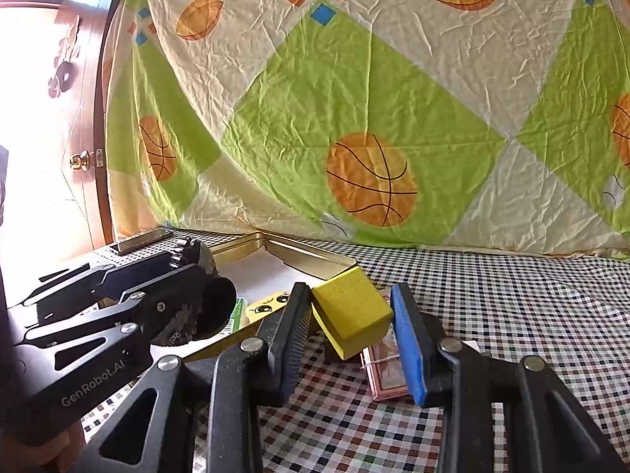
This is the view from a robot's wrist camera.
Determine the physical width of the yellow block seen at <351, 313>. Answer in inches.
=> about 1.1 inches
